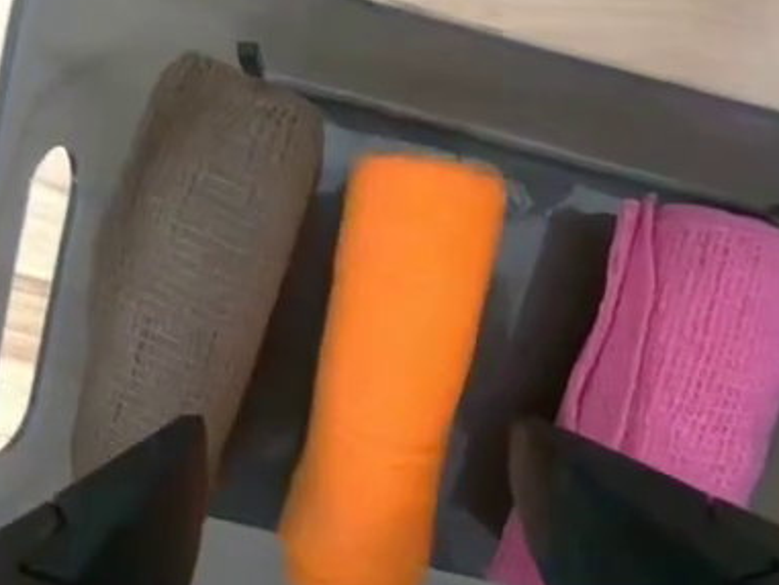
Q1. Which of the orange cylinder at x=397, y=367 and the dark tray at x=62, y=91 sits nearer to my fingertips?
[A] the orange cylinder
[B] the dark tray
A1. A

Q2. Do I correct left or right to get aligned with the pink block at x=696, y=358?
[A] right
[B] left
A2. A

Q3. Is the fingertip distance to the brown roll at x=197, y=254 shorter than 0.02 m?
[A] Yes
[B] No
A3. B

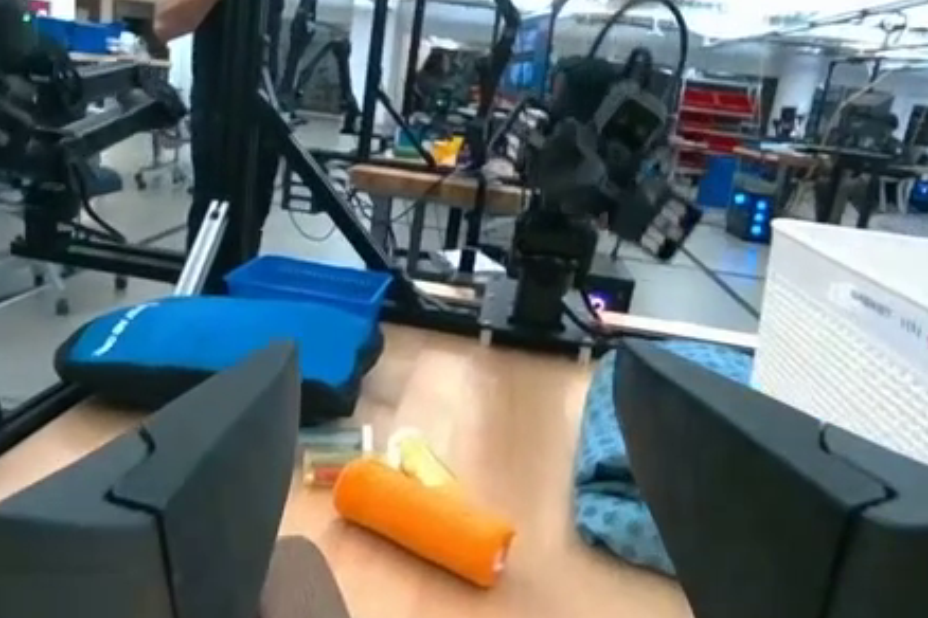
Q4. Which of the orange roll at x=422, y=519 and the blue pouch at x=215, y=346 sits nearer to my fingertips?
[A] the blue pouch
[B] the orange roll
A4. B

